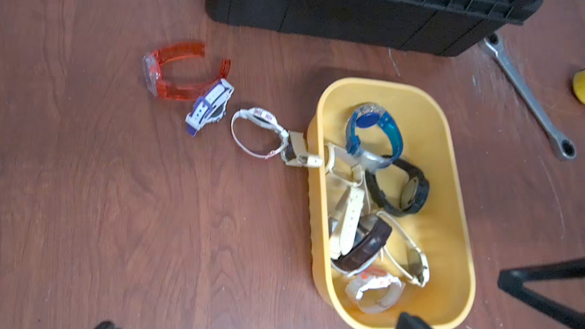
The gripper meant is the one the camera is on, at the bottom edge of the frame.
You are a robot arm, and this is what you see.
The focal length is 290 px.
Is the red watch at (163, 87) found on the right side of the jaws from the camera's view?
No

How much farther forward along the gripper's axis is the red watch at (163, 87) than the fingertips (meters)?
0.259 meters.

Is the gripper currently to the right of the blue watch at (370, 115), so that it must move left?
No

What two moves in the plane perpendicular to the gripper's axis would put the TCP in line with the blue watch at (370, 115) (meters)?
0.136 meters to the right; 0.030 meters down.

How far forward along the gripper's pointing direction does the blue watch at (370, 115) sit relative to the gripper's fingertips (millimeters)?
Approx. 290 millimeters.

